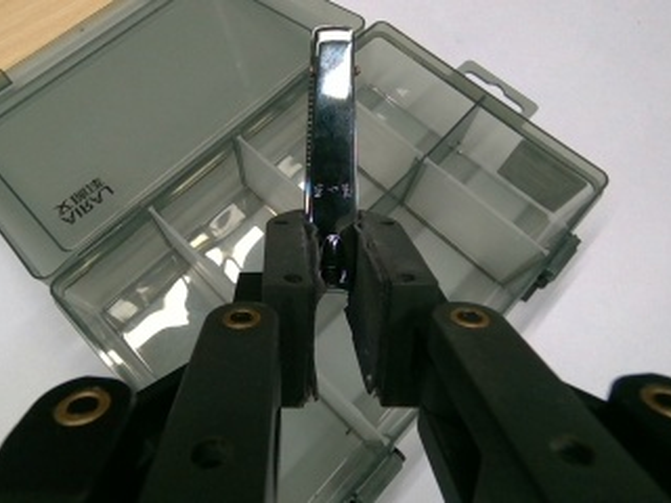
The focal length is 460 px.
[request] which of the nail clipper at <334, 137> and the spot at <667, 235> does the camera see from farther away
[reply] The spot at <667, 235>
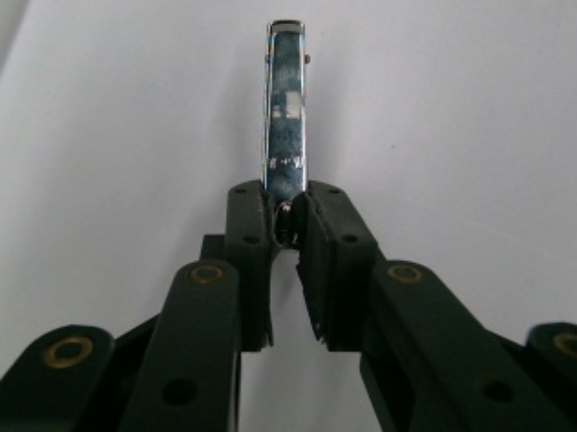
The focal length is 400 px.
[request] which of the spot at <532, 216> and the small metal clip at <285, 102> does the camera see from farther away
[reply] The spot at <532, 216>
